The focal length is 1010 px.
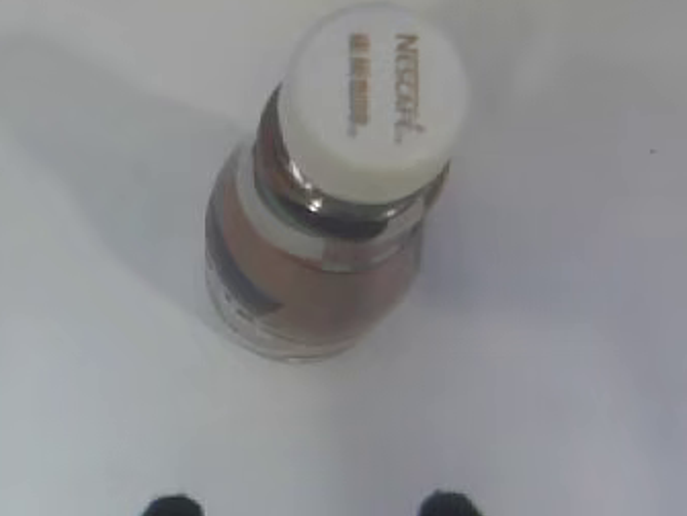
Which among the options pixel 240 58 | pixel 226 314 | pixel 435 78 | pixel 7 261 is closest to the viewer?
pixel 435 78

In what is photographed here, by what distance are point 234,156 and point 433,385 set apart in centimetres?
12.4

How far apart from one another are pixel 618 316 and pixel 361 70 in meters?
0.20

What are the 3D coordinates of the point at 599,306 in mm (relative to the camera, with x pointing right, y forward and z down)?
(85, 342, 16)

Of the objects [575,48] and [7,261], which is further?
[575,48]

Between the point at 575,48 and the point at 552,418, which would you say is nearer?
the point at 552,418

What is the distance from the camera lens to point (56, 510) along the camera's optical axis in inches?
11.99

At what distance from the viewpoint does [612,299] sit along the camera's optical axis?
34.3 centimetres

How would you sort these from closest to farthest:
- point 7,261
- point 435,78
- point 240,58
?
point 435,78
point 7,261
point 240,58

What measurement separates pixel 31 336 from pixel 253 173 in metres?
0.14

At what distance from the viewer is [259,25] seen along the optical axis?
34.9 centimetres

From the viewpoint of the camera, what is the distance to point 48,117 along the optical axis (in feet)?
1.09

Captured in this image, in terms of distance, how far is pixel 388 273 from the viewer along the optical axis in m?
0.24

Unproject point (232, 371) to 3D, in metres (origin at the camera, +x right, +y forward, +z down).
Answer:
(-0.036, 0.321, 0.037)

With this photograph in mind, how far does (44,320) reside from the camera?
12.48 inches

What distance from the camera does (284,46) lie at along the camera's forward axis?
349mm

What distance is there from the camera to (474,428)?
1.074 feet

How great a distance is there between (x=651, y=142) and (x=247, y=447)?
0.571 ft

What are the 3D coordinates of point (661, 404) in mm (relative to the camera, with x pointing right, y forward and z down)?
(104, 337, 48)

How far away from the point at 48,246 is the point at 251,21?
0.10 metres

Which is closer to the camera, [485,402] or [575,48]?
[485,402]

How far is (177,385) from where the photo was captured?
31.8cm

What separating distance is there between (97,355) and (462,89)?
18.4 cm
